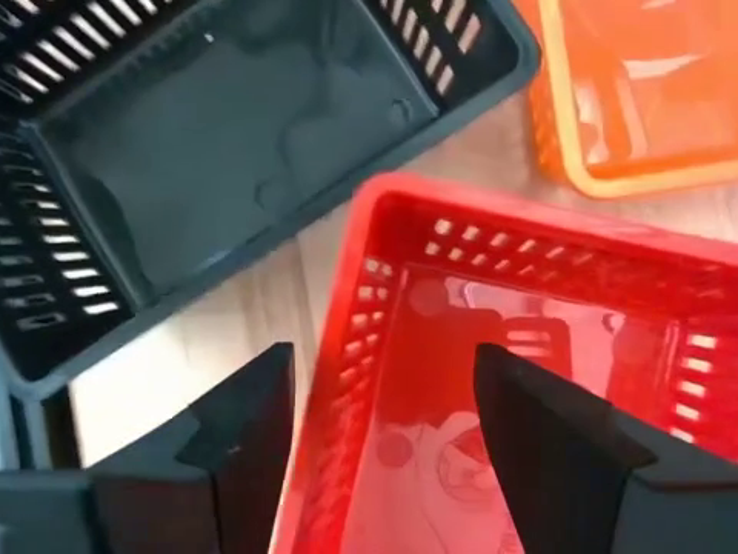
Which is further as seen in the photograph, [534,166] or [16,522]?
[534,166]

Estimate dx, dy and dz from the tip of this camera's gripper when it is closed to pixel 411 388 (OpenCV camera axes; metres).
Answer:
(0.010, 0.019, 0.059)

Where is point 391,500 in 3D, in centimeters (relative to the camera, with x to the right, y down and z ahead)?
(0.7, 7.6, 16.9)

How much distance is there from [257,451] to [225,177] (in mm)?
127

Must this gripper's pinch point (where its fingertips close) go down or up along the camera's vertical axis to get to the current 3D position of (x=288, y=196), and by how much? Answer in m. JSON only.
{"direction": "up", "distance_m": 0.047}

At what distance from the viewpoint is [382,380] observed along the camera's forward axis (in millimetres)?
168

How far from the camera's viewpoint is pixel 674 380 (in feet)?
0.532

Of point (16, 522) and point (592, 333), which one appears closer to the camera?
point (16, 522)

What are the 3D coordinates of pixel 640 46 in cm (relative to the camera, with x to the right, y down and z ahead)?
(8.8, -7.5, 16.7)

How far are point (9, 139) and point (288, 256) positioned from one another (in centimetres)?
11.1

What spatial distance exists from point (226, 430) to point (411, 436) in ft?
0.375

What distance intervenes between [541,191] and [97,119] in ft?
0.529

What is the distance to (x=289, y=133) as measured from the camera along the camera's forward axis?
17.4cm

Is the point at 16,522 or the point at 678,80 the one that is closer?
the point at 16,522

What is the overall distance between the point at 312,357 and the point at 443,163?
0.080m

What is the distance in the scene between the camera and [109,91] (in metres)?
0.179

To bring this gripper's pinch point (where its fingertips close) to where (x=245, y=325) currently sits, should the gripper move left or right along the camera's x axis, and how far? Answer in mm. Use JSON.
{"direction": "left", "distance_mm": 48}

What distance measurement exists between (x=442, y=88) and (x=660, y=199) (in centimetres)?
8.0

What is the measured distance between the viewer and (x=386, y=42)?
0.567 feet

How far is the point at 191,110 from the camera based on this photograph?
0.579ft

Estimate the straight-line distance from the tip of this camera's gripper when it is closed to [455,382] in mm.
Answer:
65

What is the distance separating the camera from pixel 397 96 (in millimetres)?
172

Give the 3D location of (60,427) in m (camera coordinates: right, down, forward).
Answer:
(-0.116, 0.056, 0.180)

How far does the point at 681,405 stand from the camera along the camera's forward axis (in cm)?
15.9

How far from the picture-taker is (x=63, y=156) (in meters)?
0.180
